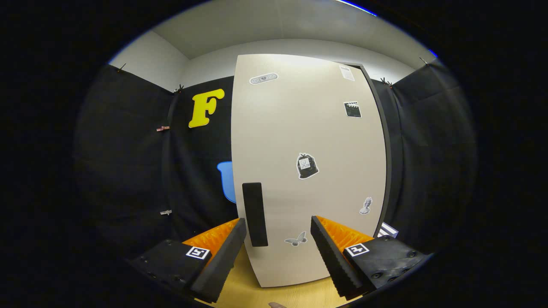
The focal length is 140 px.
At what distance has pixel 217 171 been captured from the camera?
31.33 inches

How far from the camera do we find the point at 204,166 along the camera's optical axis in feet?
2.629

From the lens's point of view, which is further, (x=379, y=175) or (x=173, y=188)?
(x=173, y=188)

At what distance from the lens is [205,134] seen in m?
0.814

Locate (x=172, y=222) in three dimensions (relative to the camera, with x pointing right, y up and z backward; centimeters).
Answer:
(-75.4, -51.7, -69.9)

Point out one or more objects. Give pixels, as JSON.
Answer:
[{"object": "handle", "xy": [254, 213]}, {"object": "butterfly", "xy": [297, 241]}, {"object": "shoe cabinet door", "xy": [308, 171]}]

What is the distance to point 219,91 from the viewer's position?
0.824m

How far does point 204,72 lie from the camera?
35.33 inches

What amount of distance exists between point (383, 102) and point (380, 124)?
0.864m

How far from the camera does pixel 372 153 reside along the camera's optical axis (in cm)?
24.1

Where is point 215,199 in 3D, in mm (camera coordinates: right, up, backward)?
(-386, -282, -783)

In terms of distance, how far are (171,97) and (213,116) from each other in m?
0.576

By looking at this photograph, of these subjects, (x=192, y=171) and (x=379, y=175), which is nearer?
(x=379, y=175)

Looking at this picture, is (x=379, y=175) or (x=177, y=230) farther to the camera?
(x=177, y=230)

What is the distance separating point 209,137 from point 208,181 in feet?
1.028

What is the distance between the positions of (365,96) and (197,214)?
1.099 meters

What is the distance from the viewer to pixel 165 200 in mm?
704

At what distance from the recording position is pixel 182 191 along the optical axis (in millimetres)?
783
